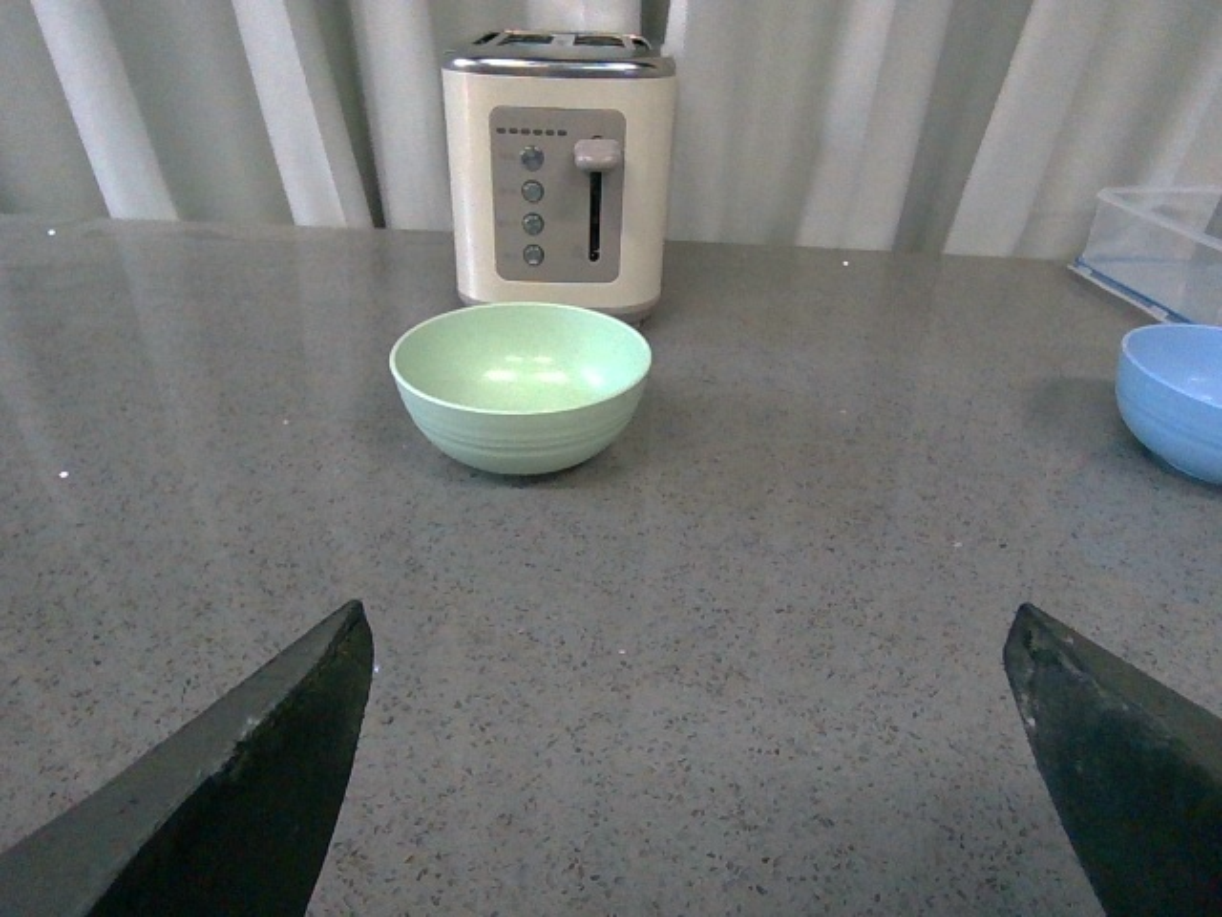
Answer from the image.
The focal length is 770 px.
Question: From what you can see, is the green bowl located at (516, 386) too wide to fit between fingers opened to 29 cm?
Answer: No

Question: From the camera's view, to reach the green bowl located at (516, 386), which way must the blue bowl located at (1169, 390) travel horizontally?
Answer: left

